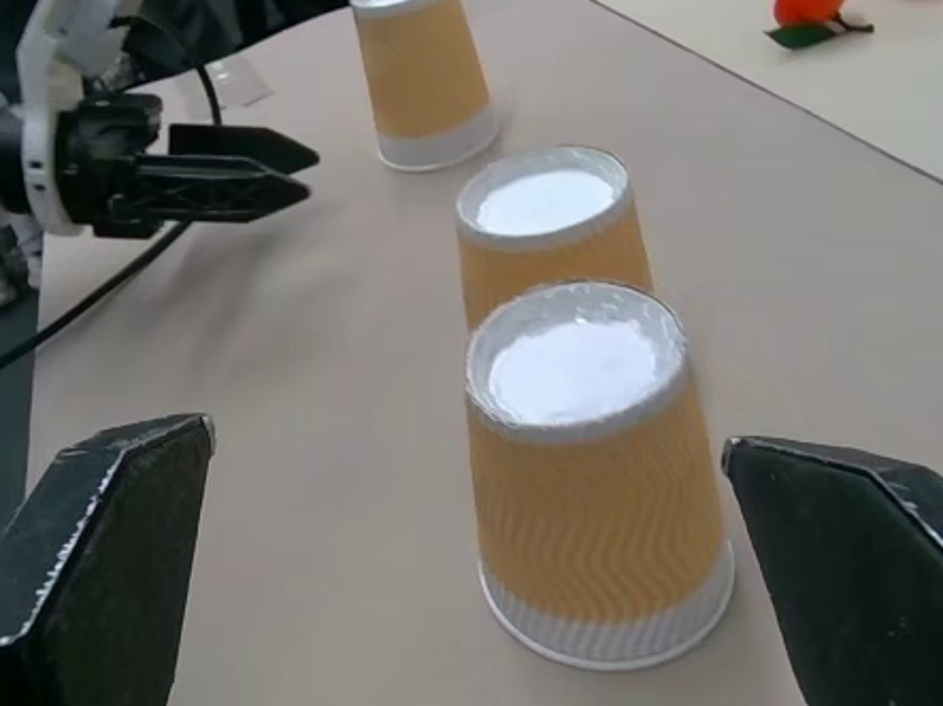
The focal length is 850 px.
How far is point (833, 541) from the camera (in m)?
0.08
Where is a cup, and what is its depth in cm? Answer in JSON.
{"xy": [605, 551], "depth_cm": 19.7}
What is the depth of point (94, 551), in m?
0.07
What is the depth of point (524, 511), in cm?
19.7
